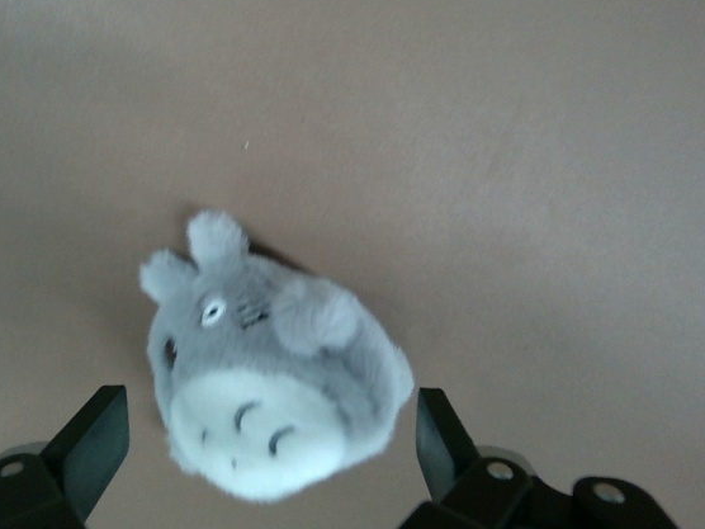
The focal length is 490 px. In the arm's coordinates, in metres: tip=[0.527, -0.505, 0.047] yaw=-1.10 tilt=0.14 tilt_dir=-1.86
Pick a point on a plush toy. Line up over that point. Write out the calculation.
Plush toy: pixel (283, 386)
Going straight down, the gripper lands at: (272, 415)
Error right in the picture ≈ 0.004 m
Error up in the picture ≈ 0.018 m
Picture right, in the arm's axes = (cos(yaw), sin(yaw)) = (cos(-1.10), sin(-1.10)) = (0.454, -0.891)
Picture up, in the arm's axes = (-sin(yaw), cos(yaw)) = (0.891, 0.454)
Move = error right * picture right + error up * picture up = 0.004 * (0.454, -0.891) + 0.018 * (0.891, 0.454) = (0.018, 0.005) m
New position = tip + move = (0.527, -0.505) + (0.018, 0.005) = (0.545, -0.500) m
Distance to move = sqrt(0.018^2 + 0.005^2) = 0.019 m
Lined up before the move (within 0.02 m)? 0.019 < 0.02, so yes
